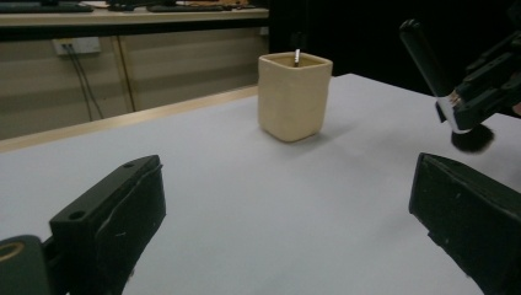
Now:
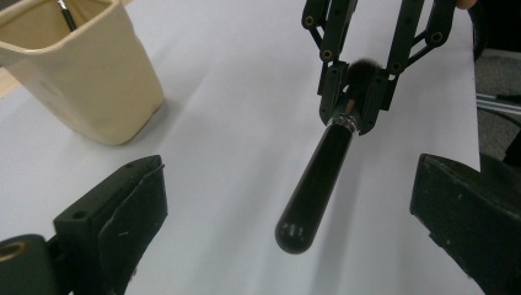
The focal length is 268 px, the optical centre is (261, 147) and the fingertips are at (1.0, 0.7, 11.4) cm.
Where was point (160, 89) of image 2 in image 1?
[322, 122]
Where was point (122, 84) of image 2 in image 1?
[310, 104]
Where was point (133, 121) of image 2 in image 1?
[300, 130]
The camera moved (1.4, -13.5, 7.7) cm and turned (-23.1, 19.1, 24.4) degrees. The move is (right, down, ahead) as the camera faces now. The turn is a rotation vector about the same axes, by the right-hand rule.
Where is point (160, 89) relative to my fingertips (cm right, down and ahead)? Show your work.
Match in image 1: (322, 122)
Lens distortion: small
With the camera's turn undone = (322, 122) rotated by (23.1, -19.1, -24.4) degrees = (192, -2)
Parallax in y = -2 − 89 = -91 px
Pixels from centre = -2 − 147 = -149 px
Depth = (focal length × move down − pixels from centre × move ahead) / parallax = (268 × (-13.5) − (-149) × 7.7) / (-91) = (-3618 − (-1147.3)) / (-91) = -2470.7 / (-91) = 27.2 cm
Right of the camera ≈ -10.3 cm
Down from the camera ≈ -6.0 cm
From the fingertips = (right, down, depth) − fingertips = (-10.3, -6.0, 27.2) − (1.0, 0.7, 11.4) = (-11.3, -6.7, 15.8) cm
Between the fingers? no
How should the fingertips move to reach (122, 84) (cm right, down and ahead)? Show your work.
Match in image 1: (310, 104)
Lens distortion: small
With the camera's turn undone = (310, 104) rotated by (23.1, -19.1, -24.4) degrees = (169, -20)
Parallax in y = -20 − 84 = -104 px
Pixels from centre = -20 − 147 = -167 px
Depth = (focal length × move down − pixels from centre × move ahead) / parallax = (268 × (-13.5) − (-167) × 7.7) / (-104) = (-3618 − (-1285.9)) / (-104) = -2332.1 / (-104) = 22.4 cm
Right of the camera ≈ -11.7 cm
Down from the camera ≈ -5.4 cm
From the fingertips = (right, down, depth) − fingertips = (-11.7, -5.4, 22.4) − (1.0, 0.7, 11.4) = (-12.7, -6.1, 11.0) cm
Between the fingers? no
